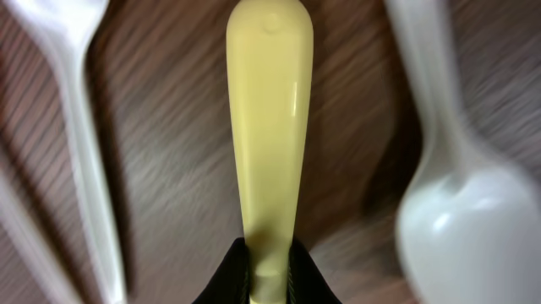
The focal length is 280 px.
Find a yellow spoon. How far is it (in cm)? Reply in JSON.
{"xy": [269, 26], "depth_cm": 6.7}
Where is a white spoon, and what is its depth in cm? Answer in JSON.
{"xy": [468, 230], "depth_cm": 8.4}
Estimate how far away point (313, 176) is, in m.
0.09
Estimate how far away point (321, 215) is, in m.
0.09
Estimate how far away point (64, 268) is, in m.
0.12
